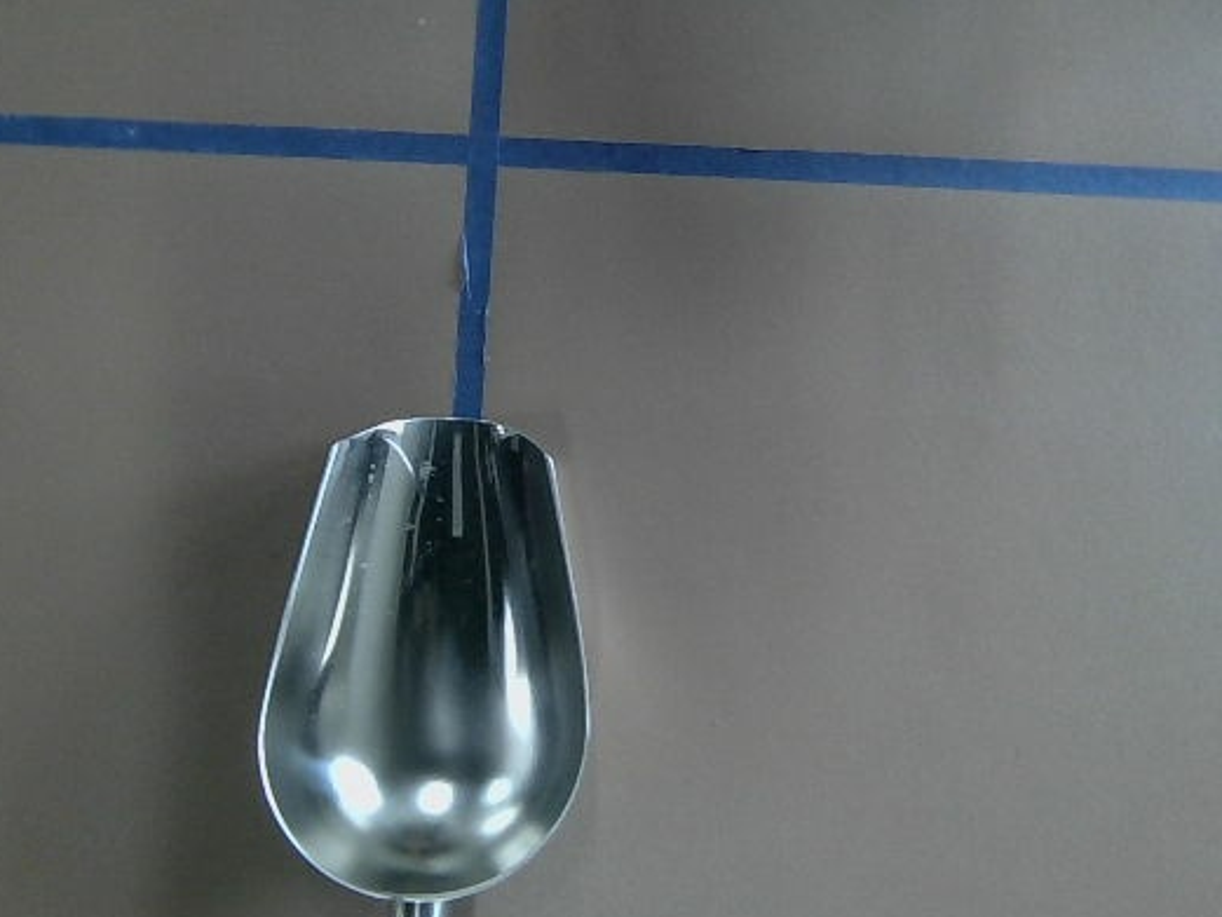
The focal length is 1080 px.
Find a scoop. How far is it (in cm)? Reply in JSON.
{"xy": [425, 714], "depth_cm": 33.3}
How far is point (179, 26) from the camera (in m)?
0.365
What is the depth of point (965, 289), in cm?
36.2
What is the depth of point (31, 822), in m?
0.366
